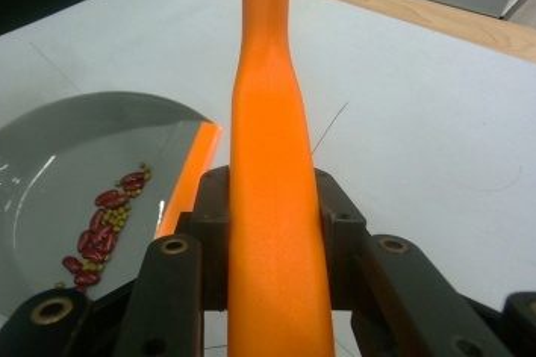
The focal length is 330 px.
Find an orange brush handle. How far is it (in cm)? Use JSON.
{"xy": [280, 324], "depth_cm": 6.9}
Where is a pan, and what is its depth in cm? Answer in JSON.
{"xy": [35, 171], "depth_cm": 26.1}
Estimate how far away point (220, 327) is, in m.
0.18
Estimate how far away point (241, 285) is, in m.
0.07
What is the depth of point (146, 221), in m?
0.23
